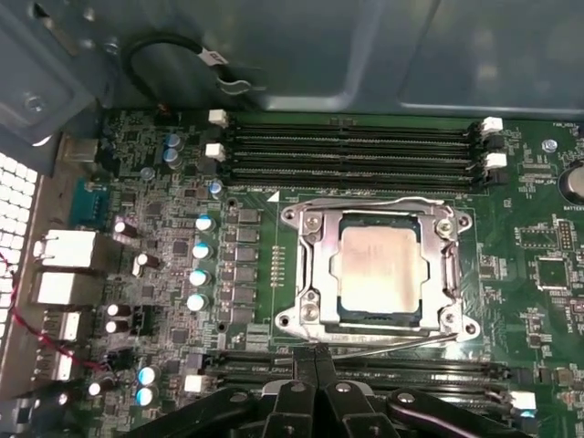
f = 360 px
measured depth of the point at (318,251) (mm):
188
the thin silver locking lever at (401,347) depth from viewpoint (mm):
179
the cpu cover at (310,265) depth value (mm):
187
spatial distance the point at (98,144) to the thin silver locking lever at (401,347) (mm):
184
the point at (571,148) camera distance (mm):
205
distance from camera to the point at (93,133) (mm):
203
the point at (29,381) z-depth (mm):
163
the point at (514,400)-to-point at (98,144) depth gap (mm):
24
